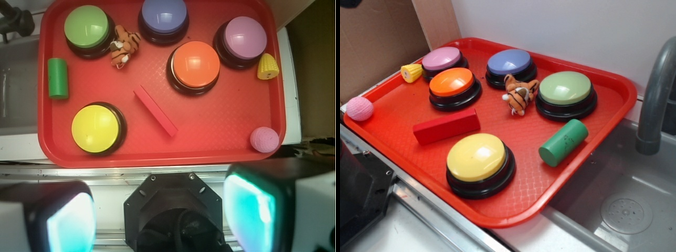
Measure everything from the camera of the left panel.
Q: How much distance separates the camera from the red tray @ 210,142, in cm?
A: 28.9
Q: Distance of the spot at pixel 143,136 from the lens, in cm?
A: 29.0
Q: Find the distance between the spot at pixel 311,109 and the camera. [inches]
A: 11.0
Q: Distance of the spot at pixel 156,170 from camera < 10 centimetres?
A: No.
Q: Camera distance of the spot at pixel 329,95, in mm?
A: 249
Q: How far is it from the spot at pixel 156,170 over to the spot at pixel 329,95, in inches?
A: 12.0
